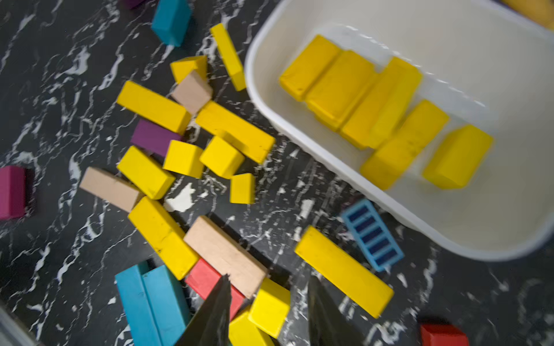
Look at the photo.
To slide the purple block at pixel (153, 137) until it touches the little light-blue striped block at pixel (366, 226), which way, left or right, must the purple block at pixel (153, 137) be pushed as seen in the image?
right
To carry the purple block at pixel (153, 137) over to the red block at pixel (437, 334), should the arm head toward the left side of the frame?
no
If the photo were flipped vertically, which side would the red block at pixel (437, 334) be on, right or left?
right
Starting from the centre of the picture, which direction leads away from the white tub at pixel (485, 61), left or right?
left
